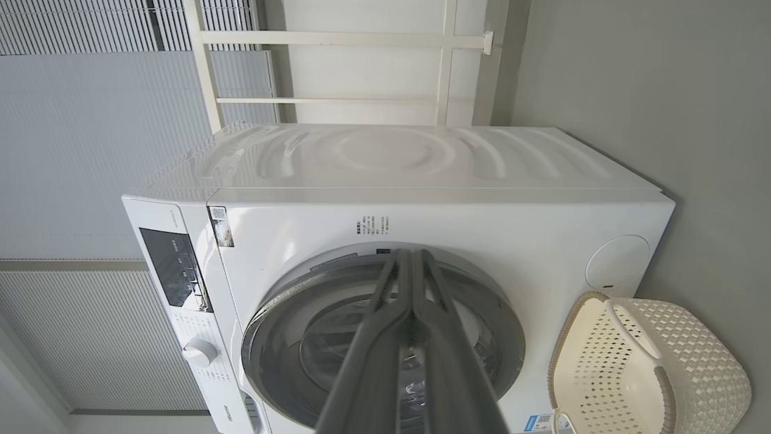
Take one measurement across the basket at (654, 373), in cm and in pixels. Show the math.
Physical span ≈ 29.7 cm
Edge pixels: (548, 373), (746, 373)
Span in the image = 746 - 548 = 198 px
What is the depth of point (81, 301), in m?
1.619
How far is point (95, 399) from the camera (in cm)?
196.3
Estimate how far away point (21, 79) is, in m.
1.165
